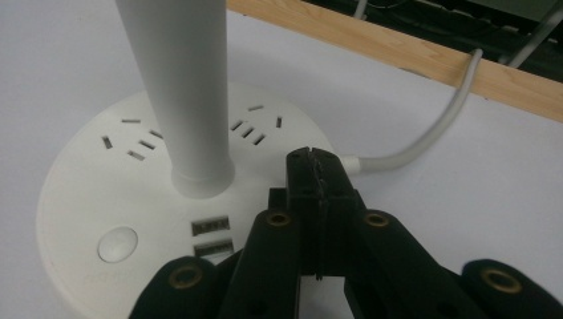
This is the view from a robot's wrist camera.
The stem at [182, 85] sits 7 cm from the camera.
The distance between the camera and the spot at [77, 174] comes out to 11 cm.
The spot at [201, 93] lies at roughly 7 cm from the camera.
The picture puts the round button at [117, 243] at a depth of 9 cm.
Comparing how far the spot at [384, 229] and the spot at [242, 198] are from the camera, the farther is the spot at [242, 198].
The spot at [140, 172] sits 11 cm from the camera.
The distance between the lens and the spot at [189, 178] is 10 cm.
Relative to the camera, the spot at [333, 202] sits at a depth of 7 cm.
